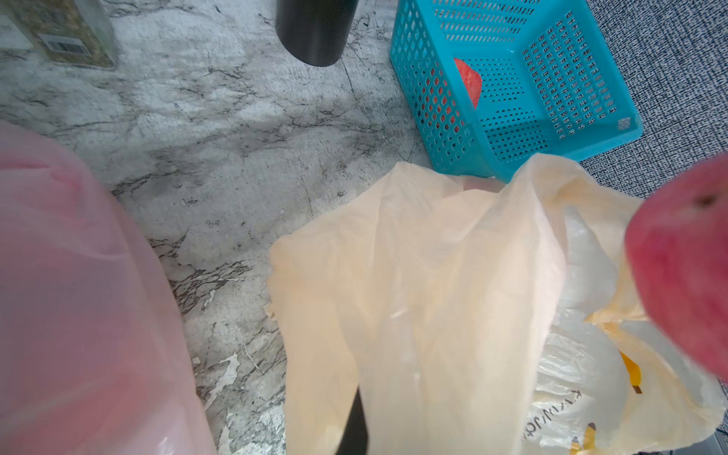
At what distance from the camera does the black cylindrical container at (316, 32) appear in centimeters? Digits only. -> 25.4
